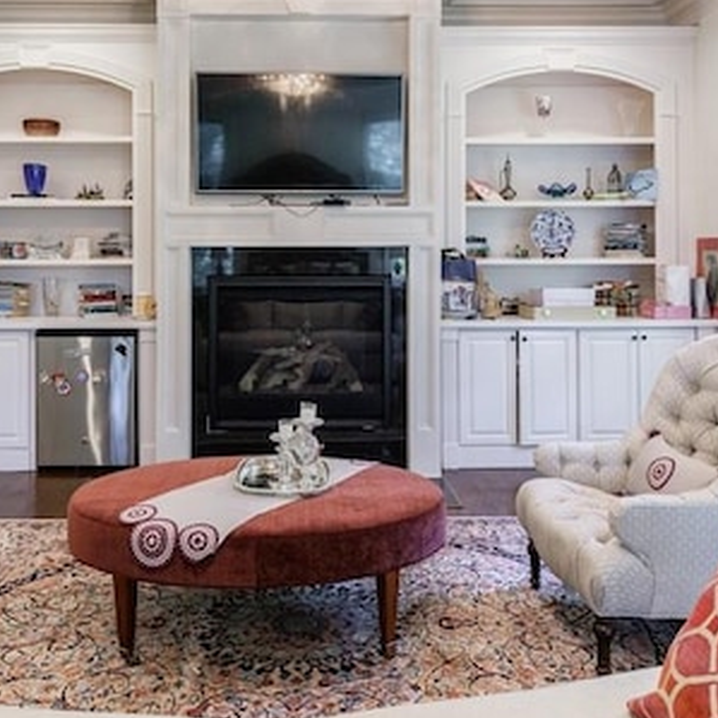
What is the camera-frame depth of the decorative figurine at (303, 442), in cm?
273.2
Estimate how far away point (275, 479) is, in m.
2.719
